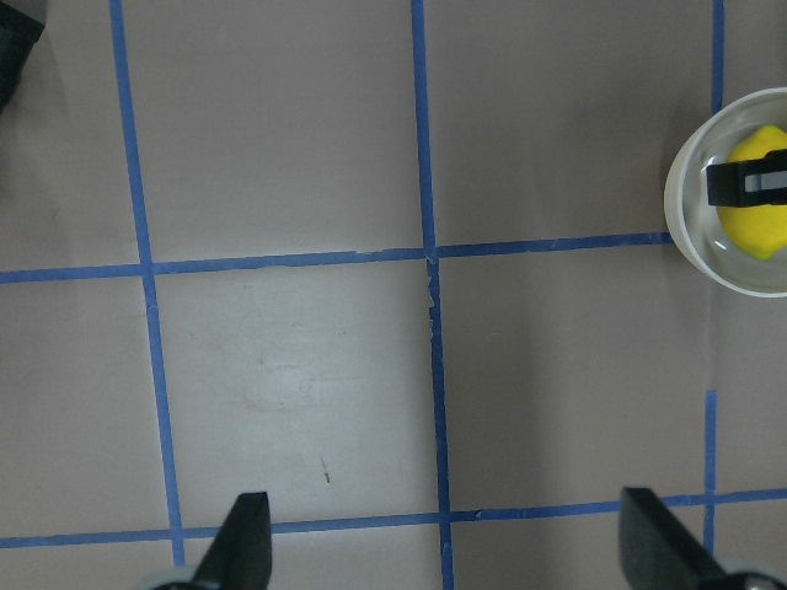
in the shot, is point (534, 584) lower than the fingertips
Yep.

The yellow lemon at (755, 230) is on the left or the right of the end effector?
Easy: right.

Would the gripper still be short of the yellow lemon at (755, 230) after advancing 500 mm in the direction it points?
Nope.

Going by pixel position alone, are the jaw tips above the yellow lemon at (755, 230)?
Nope.

